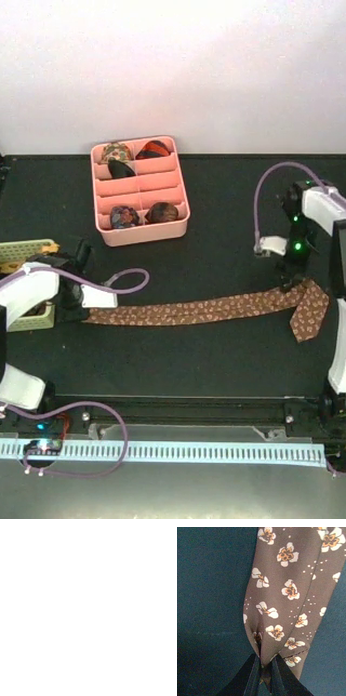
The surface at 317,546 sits 6 centimetres from the camera.
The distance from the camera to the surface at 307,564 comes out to 7 centimetres.
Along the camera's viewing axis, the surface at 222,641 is 11 centimetres out.
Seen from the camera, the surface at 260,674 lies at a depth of 9 centimetres.
